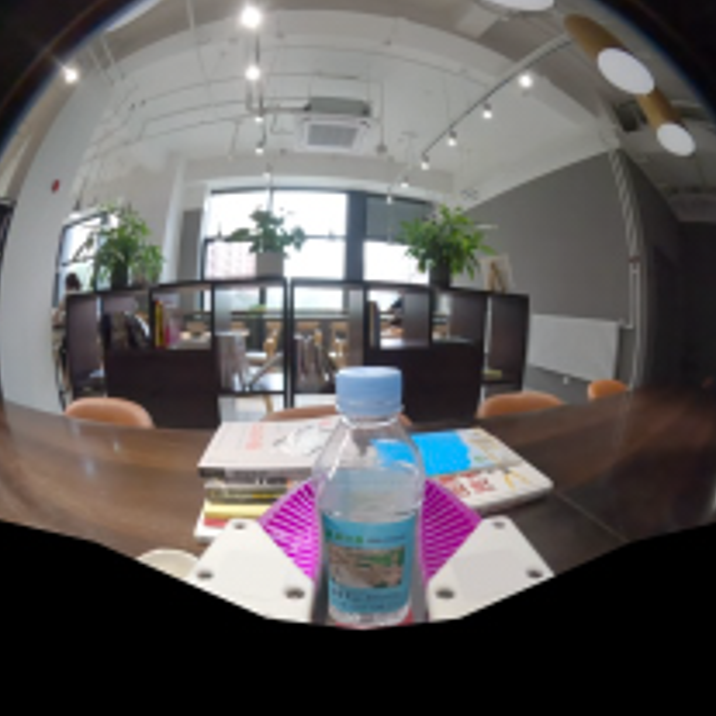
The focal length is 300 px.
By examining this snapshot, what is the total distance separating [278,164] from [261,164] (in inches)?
13.59

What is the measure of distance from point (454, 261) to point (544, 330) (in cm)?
266.2

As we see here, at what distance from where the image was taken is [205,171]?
454.5 cm

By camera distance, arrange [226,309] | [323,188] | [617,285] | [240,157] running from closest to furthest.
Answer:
[226,309]
[617,285]
[240,157]
[323,188]

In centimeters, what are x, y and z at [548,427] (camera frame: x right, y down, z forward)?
(52.2, 19.2, 69.7)

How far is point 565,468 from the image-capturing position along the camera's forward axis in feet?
1.568

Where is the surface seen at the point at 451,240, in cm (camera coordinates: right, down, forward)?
(53.1, -67.2, 158.2)

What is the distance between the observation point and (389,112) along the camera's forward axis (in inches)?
133.72

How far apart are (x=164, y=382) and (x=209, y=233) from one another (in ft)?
17.040

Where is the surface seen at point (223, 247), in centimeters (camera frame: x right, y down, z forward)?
(-272.3, -221.6, 537.1)

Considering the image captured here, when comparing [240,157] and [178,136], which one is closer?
[178,136]

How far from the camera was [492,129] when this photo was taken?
10.356 feet

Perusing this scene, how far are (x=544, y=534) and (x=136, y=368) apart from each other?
1.759m

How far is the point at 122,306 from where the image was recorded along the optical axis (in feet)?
4.655

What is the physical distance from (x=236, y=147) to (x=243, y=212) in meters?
1.466

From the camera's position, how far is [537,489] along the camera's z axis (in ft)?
1.270

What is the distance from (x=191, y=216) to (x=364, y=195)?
3663mm

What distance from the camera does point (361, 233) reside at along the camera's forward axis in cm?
587.8

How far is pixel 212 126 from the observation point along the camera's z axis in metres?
3.334

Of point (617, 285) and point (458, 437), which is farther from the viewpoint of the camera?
point (617, 285)

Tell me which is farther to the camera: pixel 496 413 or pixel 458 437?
pixel 496 413

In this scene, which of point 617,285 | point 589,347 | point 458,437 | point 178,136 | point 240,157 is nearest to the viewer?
point 458,437

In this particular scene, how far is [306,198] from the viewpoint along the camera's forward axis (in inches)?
218.83
